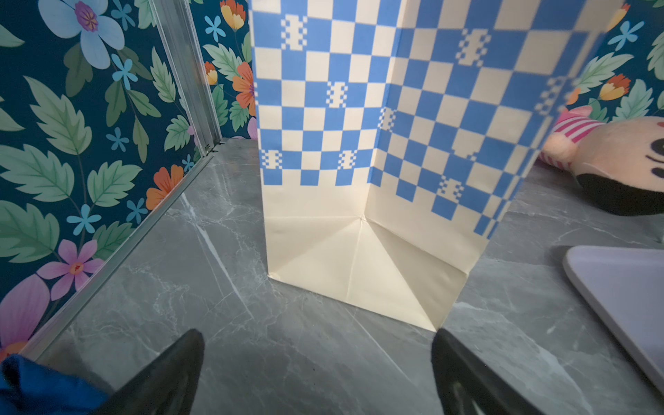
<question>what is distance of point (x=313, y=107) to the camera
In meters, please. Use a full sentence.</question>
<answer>Measured from the camera, point (x=313, y=107) is 0.128 meters away.</answer>
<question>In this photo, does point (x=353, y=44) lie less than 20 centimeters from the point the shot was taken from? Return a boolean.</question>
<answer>True</answer>
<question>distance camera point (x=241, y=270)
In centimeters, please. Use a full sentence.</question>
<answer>Point (x=241, y=270) has a depth from the camera of 22.6 centimeters.</answer>
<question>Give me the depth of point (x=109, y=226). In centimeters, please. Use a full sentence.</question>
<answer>Relative to the camera, point (x=109, y=226) sits at a depth of 29.6 centimeters.</answer>
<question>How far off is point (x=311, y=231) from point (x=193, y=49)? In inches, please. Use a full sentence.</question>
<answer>The Euclidean distance from point (x=193, y=49) to point (x=311, y=231) measures 15.6 inches.</answer>
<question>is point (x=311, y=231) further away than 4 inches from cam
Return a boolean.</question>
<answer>True</answer>
